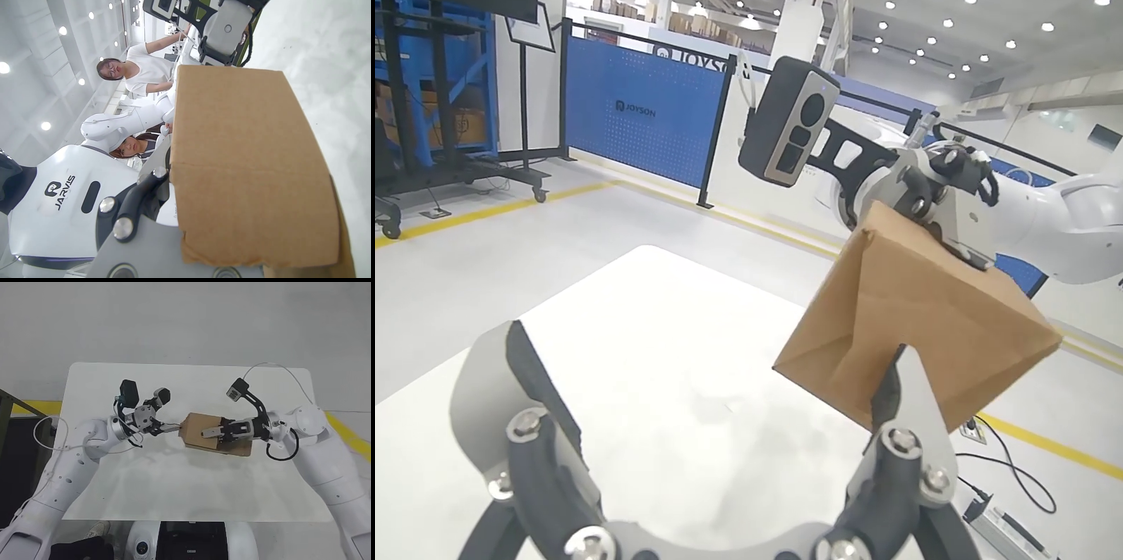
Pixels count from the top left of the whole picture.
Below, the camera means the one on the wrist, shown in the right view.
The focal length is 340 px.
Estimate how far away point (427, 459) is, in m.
0.27
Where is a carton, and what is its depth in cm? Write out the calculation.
Location: (924, 321)
Edge pixels: (822, 283), (1003, 392)
Apparent size = √((1003 − 822)² + (392 − 283)²) = 211 px
Real size ≈ 7.9 cm
Distance = focal length × real size / apparent size = 340 × 7.9 / 211 = 12.7 cm
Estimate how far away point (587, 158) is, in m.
3.37
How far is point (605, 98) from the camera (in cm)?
294.3
